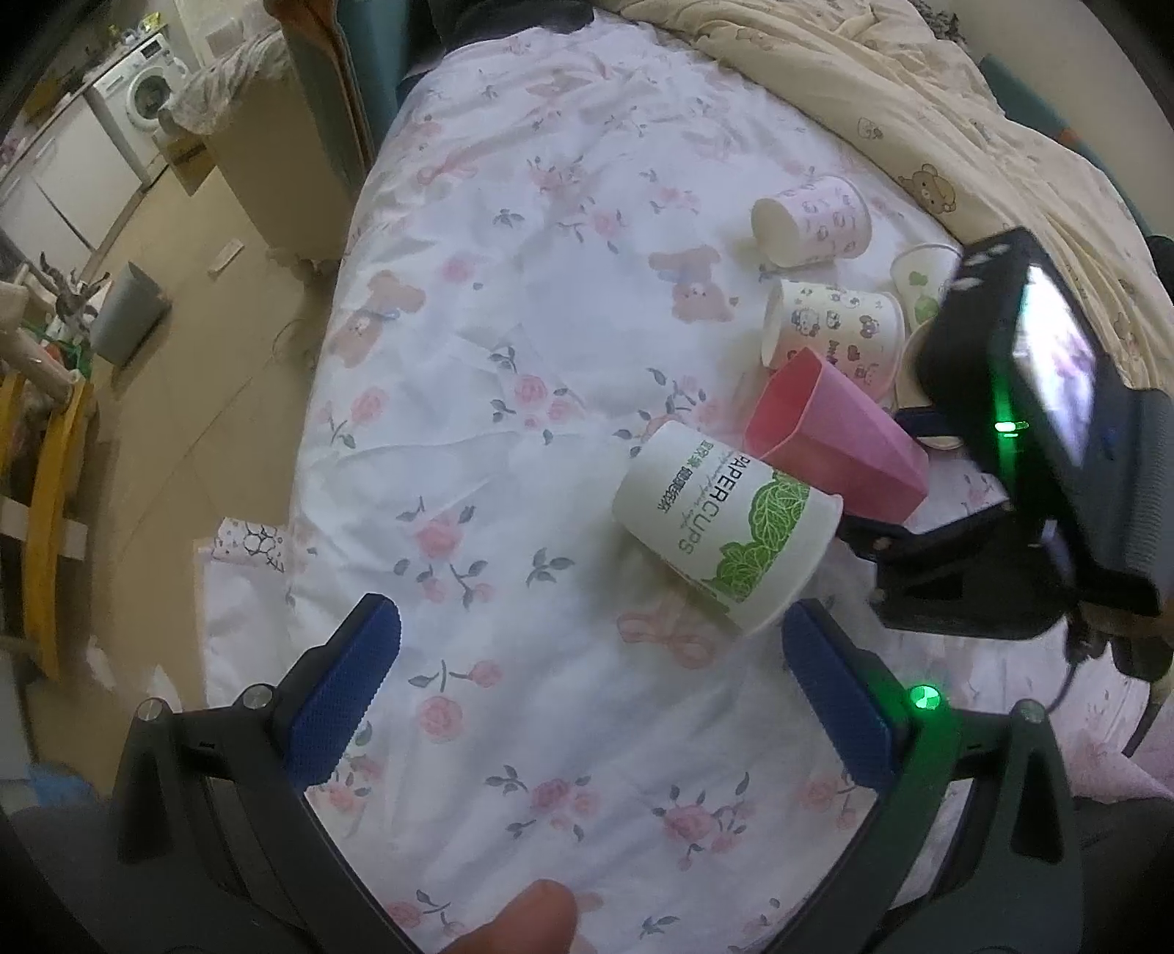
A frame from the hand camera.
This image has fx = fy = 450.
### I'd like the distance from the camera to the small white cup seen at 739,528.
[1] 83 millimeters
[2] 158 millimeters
2

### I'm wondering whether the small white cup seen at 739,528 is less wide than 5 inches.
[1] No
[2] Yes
2

